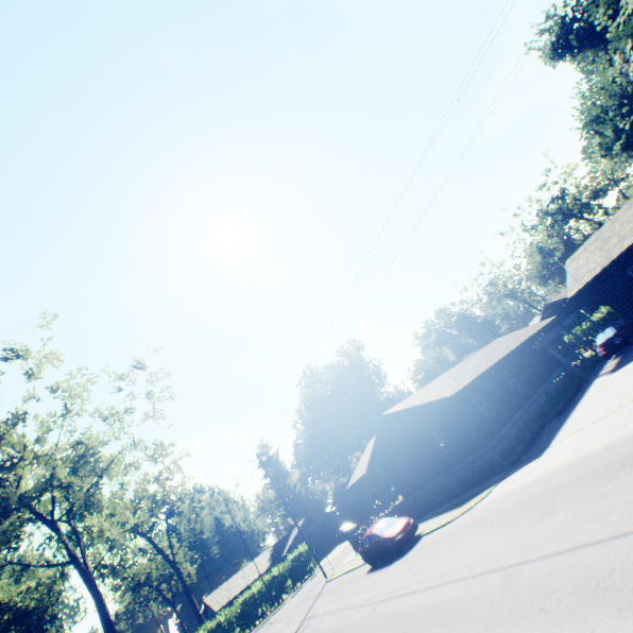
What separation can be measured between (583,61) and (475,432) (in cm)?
3872

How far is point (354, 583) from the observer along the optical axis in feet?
68.5

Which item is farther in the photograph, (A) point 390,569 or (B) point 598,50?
(B) point 598,50

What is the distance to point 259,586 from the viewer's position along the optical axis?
1563 inches

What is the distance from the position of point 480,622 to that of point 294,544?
52.2 metres

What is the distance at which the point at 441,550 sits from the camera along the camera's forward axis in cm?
1443

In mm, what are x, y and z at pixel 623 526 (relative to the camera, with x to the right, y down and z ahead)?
(6373, 4331, 7338)

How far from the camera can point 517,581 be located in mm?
8410

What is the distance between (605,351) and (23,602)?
75.8 m

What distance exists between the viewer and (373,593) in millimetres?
16239

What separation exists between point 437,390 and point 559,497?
15036 mm

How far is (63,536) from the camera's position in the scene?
1949 cm

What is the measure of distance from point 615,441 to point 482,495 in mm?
7335

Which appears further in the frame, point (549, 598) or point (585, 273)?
point (585, 273)

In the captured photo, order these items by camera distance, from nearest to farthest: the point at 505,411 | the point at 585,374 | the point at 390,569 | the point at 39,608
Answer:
1. the point at 390,569
2. the point at 505,411
3. the point at 585,374
4. the point at 39,608

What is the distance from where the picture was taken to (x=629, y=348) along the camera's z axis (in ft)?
74.3

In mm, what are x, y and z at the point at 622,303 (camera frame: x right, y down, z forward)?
(18319, -856, 20749)

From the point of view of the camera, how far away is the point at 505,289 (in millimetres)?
72082

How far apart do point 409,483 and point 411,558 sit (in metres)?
11.1

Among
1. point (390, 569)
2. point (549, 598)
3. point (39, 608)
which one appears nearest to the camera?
point (549, 598)

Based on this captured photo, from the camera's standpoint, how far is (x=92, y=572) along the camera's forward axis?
71.0 feet

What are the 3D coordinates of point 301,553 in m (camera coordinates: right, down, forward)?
(-1.97, 29.56, 43.40)

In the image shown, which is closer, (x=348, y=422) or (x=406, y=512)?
(x=406, y=512)
